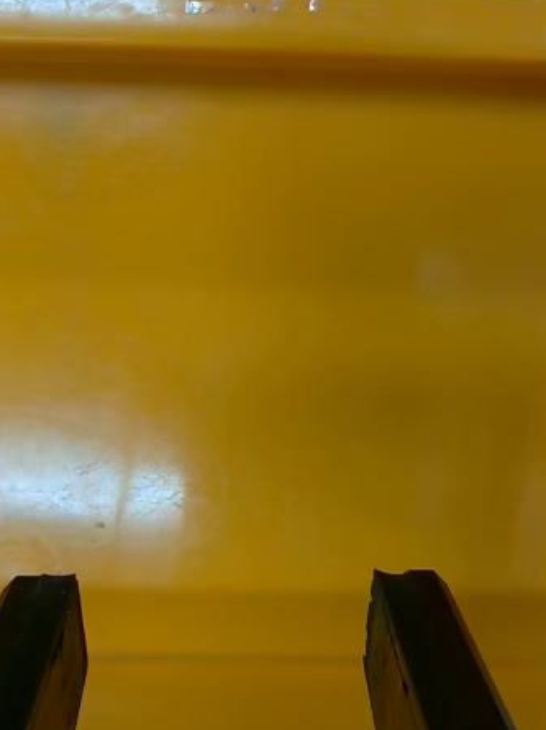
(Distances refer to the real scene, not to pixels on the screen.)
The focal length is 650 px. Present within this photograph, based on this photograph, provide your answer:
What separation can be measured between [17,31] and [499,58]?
0.117m

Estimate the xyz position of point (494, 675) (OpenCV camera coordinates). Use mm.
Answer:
(105, 146, 331)

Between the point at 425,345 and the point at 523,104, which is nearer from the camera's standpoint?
the point at 523,104

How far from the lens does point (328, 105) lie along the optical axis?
213 mm

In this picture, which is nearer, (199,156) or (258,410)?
(199,156)

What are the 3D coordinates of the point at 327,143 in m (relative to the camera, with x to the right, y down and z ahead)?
(0.019, -0.077, 0.219)

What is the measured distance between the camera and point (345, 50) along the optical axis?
15.1cm

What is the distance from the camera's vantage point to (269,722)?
0.989 ft

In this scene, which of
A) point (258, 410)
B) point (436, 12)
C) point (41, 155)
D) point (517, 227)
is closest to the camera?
point (436, 12)

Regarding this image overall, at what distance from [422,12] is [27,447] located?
0.216 m

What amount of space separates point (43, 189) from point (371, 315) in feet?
0.426

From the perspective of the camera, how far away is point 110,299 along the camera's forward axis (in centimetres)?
23.8

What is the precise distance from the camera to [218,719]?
0.301 metres

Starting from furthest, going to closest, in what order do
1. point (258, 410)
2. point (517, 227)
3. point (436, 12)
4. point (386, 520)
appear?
point (386, 520)
point (258, 410)
point (517, 227)
point (436, 12)

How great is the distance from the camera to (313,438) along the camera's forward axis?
27.1 centimetres

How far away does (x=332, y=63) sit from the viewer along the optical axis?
172 mm

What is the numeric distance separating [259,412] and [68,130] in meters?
0.130

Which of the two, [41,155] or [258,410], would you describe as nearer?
[41,155]

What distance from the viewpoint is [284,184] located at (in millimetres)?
224

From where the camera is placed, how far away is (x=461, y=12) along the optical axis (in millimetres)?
146

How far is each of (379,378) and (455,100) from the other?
10.7 centimetres

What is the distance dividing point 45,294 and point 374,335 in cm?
12.6

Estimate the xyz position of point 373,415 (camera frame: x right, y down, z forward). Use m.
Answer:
(0.040, 0.020, 0.269)
